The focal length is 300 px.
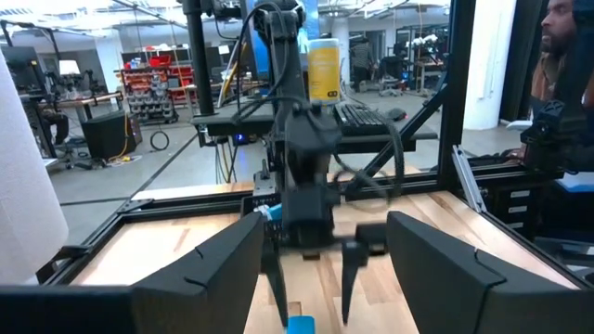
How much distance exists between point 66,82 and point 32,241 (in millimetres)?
5094

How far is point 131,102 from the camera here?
4.78m

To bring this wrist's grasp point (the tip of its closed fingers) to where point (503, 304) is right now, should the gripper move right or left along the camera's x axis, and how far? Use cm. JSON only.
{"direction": "right", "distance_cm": 2.7}

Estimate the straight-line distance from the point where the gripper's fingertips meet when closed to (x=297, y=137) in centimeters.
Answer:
22.4

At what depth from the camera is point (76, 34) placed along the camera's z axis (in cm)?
429.1

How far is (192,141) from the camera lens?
4574 mm

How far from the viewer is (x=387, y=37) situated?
14.525ft

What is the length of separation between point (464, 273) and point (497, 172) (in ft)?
2.53

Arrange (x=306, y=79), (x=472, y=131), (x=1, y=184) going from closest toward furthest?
(x=1, y=184) < (x=306, y=79) < (x=472, y=131)

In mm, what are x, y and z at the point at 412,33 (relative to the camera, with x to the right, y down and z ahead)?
(1658, -1998, 4385)

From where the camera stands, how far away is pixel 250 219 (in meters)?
0.10

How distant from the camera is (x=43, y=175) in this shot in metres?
0.24

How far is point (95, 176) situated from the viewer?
3.57m

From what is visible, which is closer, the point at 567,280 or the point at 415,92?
the point at 567,280

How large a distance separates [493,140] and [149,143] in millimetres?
4722

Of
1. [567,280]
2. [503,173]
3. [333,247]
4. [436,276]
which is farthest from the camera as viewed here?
[503,173]

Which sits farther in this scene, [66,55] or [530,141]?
[66,55]

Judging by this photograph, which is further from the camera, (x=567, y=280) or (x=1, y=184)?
(x=567, y=280)

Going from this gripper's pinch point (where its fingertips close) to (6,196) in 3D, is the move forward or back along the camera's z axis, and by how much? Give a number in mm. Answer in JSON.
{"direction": "forward", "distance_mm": 96}

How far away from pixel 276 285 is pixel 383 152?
41.6cm

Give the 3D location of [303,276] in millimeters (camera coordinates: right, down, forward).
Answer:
(5, 158, 446)

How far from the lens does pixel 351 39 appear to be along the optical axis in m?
4.32

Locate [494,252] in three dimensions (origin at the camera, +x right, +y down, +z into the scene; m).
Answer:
(0.303, 0.129, 0.464)

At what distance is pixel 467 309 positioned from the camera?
6.4 cm

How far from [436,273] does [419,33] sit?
513.3 cm

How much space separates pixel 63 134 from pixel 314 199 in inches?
190.29

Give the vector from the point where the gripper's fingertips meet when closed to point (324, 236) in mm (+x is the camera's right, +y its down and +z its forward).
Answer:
(17, 54, 223)
